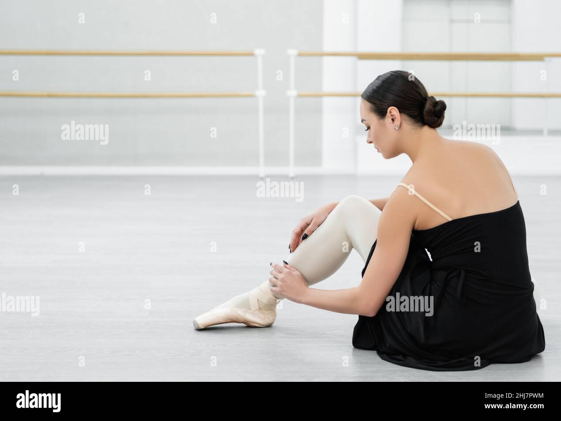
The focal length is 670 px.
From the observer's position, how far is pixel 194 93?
16.2ft

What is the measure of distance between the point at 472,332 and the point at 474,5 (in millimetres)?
5574

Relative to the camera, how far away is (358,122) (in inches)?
208

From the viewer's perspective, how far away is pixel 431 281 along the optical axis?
125 centimetres

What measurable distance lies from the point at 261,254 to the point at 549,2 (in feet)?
16.8

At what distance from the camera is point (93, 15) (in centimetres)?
498

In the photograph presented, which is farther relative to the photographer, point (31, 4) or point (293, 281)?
point (31, 4)

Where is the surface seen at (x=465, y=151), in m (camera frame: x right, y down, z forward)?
(0.34, -0.11, 1.23)

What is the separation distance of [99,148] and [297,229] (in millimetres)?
3887

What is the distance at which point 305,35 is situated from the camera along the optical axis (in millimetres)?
5074

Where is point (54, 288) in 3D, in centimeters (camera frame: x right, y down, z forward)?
(-65, 22, 193)

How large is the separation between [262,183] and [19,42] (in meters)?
2.19

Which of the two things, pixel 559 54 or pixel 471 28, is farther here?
pixel 471 28

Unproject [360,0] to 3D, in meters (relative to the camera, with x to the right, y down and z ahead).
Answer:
(0.62, -1.64, 5.23)

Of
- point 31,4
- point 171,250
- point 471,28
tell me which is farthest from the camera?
point 471,28

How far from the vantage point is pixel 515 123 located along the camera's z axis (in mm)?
4747

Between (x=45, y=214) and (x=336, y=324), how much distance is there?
2063 mm

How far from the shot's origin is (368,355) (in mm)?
1366

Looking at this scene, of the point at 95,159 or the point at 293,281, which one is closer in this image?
the point at 293,281

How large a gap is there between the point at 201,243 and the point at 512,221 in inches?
60.1

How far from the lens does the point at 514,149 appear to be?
5.06 metres

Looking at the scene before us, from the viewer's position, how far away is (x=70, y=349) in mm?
1413

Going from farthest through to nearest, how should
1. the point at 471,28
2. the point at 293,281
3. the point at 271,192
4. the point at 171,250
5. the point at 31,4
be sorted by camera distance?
1. the point at 471,28
2. the point at 31,4
3. the point at 271,192
4. the point at 171,250
5. the point at 293,281
